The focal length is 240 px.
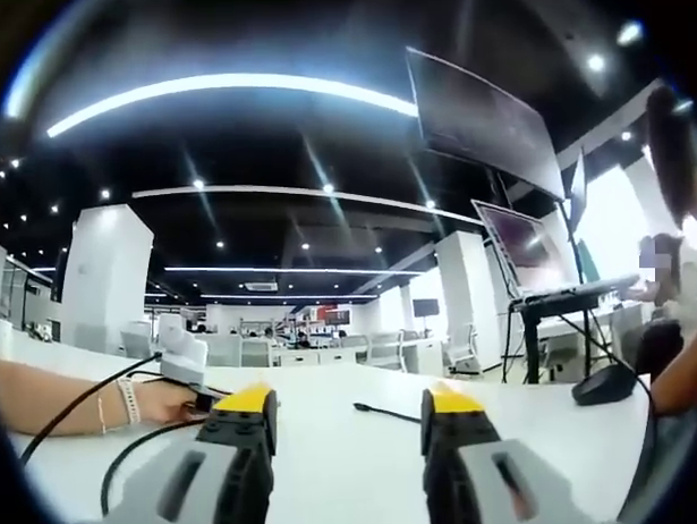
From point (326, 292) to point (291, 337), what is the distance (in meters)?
1.380

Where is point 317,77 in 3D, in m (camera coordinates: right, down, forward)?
(-0.215, -1.340, 1.337)

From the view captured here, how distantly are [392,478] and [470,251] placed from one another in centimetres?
439.9

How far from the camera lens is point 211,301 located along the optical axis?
5.259 m

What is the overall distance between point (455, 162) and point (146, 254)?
470.9cm

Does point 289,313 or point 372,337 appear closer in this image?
point 372,337

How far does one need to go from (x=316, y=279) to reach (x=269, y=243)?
1622 millimetres

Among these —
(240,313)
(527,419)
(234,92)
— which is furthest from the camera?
(240,313)

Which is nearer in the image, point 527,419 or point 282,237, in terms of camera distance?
point 527,419

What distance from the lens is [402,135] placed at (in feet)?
8.055

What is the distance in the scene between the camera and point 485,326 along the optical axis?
3.516 m

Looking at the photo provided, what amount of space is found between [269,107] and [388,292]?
505.5 centimetres

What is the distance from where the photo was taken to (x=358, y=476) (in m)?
0.138

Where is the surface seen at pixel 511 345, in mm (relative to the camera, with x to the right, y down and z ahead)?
(3376, 1662, 3856)

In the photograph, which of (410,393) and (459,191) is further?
(459,191)

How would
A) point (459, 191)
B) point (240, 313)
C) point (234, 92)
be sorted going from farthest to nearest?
point (240, 313)
point (459, 191)
point (234, 92)

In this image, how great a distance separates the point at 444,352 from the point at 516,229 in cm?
283.4

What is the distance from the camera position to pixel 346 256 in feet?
17.814

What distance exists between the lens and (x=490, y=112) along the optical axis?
46.7 cm

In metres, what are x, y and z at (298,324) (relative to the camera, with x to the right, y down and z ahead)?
(-1.183, 1.486, 5.435)

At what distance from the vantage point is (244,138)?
2260mm

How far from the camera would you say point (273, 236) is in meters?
4.295

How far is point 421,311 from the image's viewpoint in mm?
4408
